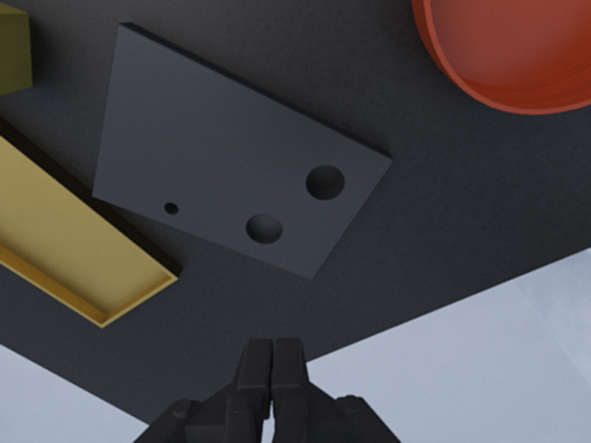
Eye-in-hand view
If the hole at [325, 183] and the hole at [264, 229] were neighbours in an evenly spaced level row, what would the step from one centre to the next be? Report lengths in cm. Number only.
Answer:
5
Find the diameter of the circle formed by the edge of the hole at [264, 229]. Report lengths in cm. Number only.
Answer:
2
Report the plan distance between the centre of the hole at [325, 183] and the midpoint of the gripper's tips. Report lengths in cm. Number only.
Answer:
3
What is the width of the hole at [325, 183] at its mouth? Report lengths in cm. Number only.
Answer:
2
